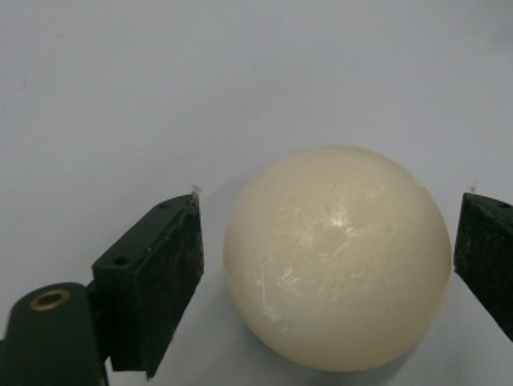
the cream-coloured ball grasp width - 0.062 meters
